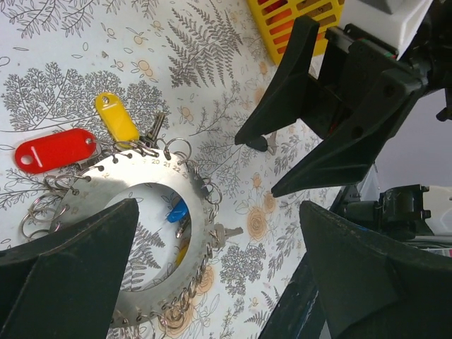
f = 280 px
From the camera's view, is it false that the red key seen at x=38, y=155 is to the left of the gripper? no
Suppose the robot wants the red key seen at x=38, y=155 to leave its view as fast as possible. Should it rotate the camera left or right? right
